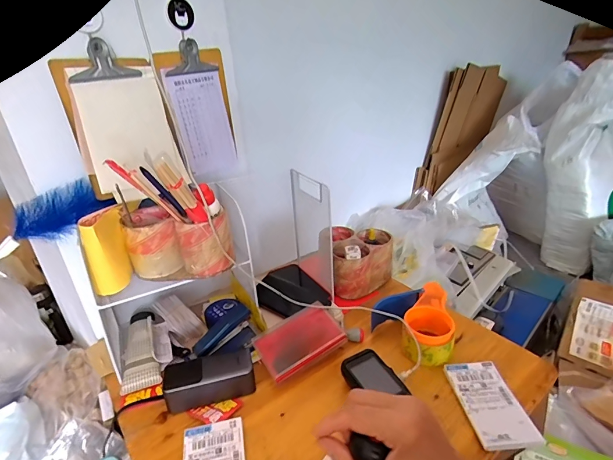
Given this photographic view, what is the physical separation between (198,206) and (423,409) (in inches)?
14.81

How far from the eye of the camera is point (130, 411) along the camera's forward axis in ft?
1.75

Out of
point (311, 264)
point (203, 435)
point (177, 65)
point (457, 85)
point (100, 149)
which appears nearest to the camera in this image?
point (203, 435)

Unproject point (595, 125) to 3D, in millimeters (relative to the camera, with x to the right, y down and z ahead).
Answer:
(1110, -401, 1404)

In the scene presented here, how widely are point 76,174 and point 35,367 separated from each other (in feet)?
1.64

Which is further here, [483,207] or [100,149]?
[483,207]

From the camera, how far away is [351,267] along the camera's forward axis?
2.334 feet

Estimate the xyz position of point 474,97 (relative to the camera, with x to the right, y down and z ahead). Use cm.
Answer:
(87.9, -69.1, 190.8)

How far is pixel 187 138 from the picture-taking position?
2.229 ft

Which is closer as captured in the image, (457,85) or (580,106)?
(580,106)

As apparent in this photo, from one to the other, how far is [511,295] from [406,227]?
0.42m

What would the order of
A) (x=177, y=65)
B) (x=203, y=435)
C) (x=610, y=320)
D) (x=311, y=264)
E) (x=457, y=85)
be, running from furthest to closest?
(x=457, y=85), (x=610, y=320), (x=311, y=264), (x=177, y=65), (x=203, y=435)

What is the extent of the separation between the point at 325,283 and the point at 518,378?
0.36m

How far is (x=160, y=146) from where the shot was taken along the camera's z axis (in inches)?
23.87

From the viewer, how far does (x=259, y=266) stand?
869 mm

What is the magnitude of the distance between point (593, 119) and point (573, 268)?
1.940ft

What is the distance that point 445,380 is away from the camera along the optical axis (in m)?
0.56

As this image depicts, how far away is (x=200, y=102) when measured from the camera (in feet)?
2.24

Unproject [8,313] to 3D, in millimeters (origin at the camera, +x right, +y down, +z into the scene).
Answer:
(-631, 177, 773)

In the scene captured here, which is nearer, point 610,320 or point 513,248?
point 610,320

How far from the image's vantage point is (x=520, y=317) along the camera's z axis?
47.49 inches

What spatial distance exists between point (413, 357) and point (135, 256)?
46.2 cm

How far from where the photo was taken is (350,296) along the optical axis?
2.424ft
